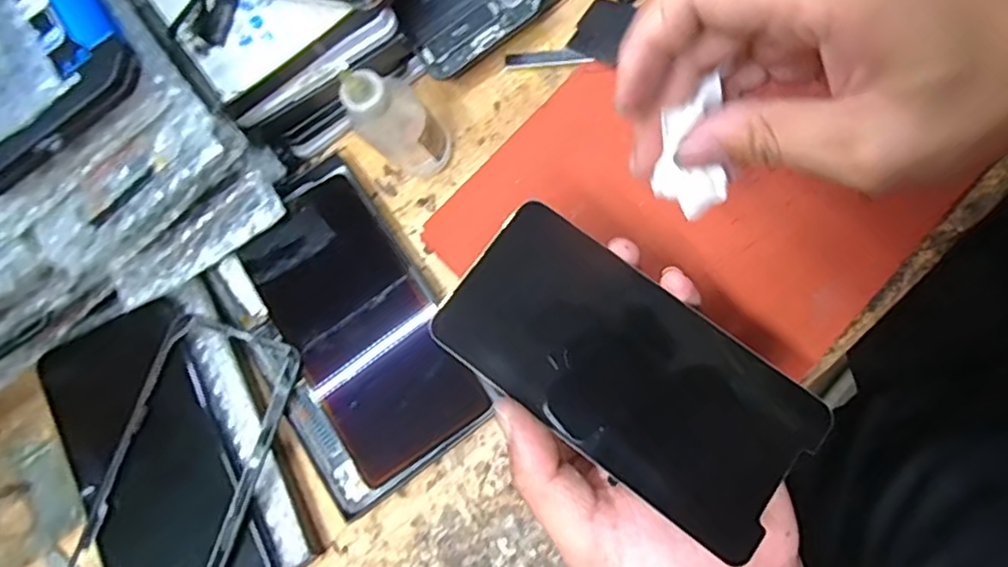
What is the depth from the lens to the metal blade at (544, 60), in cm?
38.3
